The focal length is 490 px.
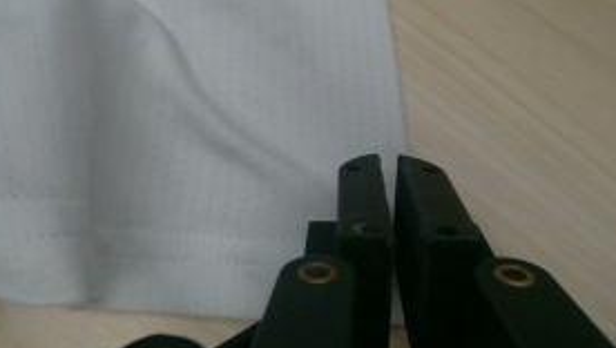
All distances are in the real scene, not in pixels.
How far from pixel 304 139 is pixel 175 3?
0.209ft

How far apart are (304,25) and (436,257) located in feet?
0.355

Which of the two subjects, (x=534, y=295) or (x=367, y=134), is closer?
(x=534, y=295)

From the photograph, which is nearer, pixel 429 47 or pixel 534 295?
pixel 534 295

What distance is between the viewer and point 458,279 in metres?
0.077

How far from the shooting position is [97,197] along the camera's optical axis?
0.150m

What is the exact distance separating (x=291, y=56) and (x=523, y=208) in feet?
0.290

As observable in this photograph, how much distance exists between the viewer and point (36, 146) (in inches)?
5.51

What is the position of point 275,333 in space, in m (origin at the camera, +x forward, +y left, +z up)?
(0.061, 0.004, -0.020)

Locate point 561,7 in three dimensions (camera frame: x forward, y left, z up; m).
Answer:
(0.157, -0.086, 0.056)

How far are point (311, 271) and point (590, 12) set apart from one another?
0.144 meters

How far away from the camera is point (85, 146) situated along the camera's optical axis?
0.149 metres

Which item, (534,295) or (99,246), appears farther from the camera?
(99,246)

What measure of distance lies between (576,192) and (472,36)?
6.0 cm

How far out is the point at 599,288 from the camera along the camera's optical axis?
0.140 meters

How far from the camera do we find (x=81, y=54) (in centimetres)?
15.0

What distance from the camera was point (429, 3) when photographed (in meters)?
0.159

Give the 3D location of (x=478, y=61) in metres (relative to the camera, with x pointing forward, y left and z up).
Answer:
(0.155, -0.056, 0.037)

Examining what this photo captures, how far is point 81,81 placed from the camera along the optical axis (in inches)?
5.87

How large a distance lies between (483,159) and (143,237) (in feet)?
0.352

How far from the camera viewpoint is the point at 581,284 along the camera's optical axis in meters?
0.141
